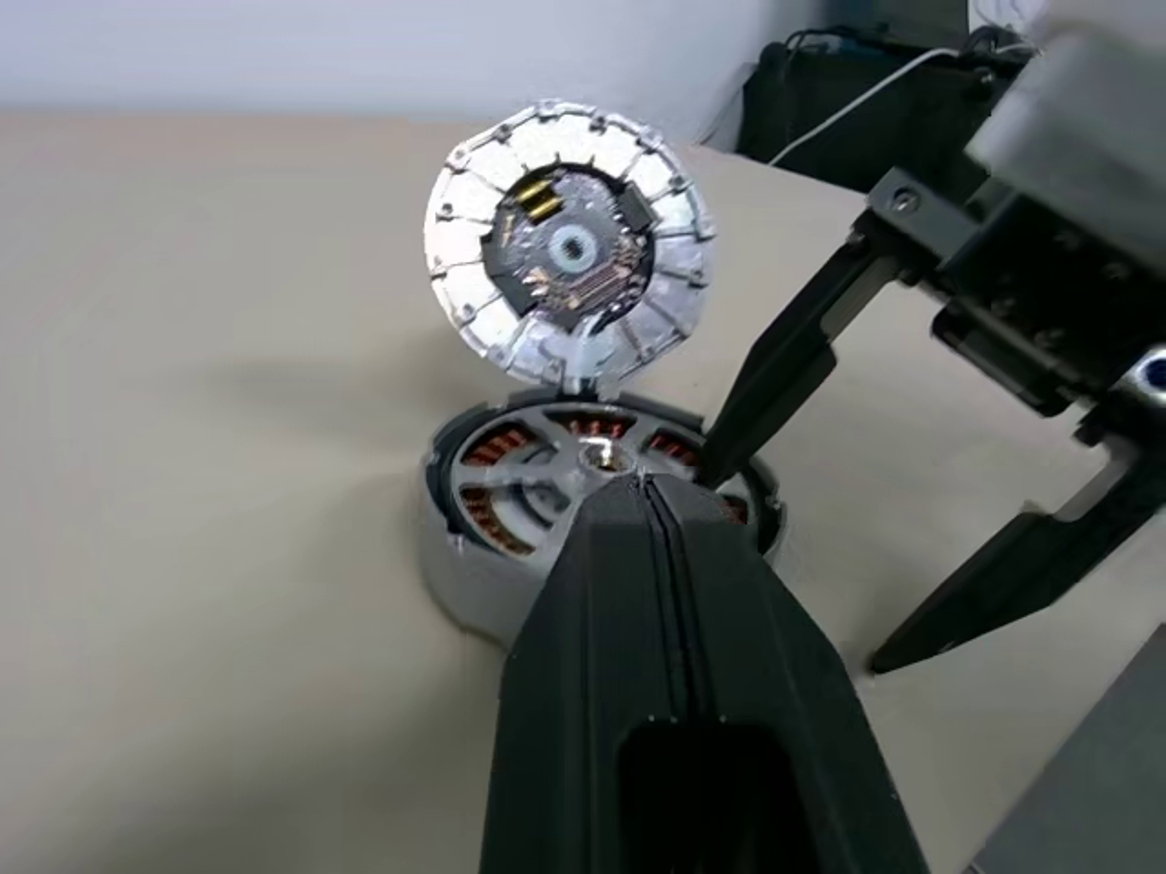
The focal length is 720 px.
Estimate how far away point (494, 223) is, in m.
0.211
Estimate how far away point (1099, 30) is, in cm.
8.2
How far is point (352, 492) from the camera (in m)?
0.207
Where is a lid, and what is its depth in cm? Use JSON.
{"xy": [569, 228], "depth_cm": 21.4}
